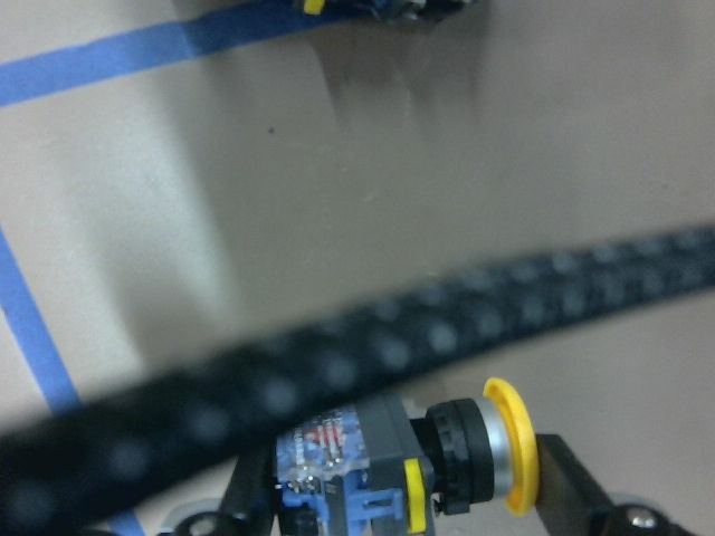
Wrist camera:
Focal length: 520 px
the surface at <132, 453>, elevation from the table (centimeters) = 4
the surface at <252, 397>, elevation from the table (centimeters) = 2
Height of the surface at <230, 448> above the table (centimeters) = 3
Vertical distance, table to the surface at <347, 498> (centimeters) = 4
